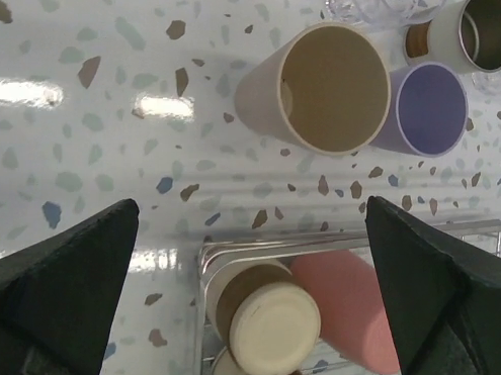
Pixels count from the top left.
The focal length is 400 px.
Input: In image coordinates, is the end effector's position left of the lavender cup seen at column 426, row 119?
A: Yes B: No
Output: A: Yes
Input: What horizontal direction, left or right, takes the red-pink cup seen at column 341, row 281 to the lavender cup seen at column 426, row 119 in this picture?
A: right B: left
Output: A: right
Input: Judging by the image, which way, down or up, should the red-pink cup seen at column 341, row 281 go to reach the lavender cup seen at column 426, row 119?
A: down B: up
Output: B: up
